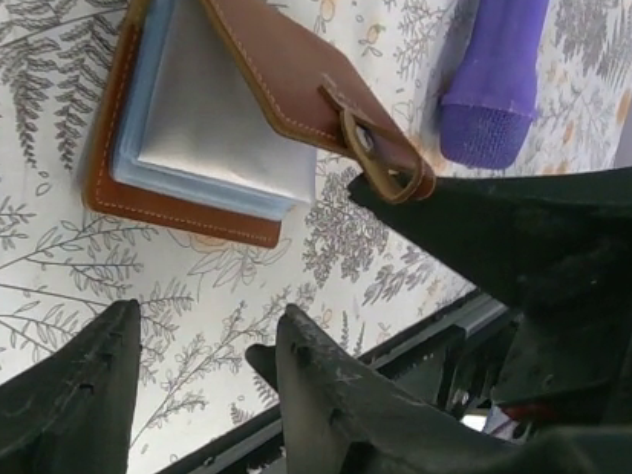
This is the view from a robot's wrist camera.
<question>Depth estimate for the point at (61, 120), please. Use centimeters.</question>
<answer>18.2 cm</answer>
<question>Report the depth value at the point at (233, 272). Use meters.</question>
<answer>0.271 m</answer>
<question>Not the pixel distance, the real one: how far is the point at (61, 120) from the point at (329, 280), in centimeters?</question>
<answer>18.2 cm</answer>
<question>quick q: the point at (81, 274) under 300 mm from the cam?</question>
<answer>yes</answer>
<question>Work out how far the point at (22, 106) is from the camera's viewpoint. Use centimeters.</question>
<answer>17.0 cm</answer>
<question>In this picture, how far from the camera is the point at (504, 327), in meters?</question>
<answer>0.570 m</answer>
